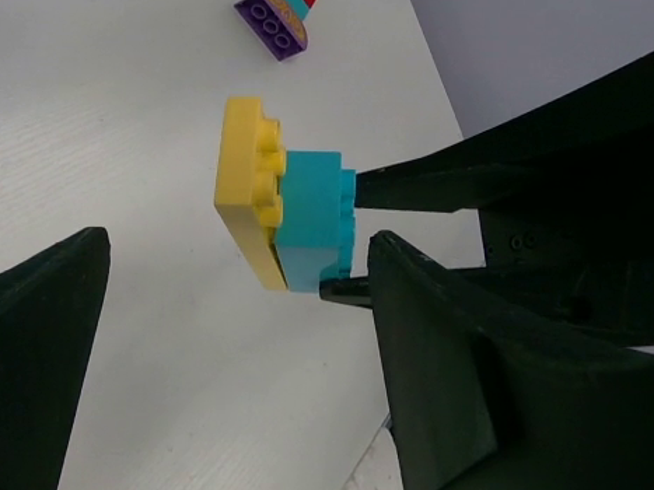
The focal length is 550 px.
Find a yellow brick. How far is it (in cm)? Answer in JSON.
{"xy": [252, 154], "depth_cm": 13.9}
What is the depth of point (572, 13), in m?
0.605
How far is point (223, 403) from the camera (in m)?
0.382
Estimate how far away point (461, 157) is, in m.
0.189
